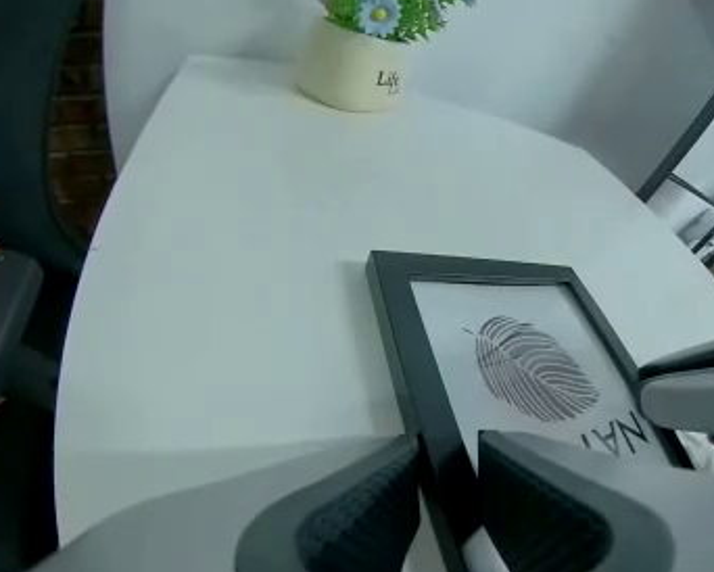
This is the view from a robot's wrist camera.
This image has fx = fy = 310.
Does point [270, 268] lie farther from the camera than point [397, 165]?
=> no
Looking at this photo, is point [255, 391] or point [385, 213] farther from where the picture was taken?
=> Point [385, 213] is more distant.
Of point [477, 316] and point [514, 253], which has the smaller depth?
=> Closer: point [477, 316]
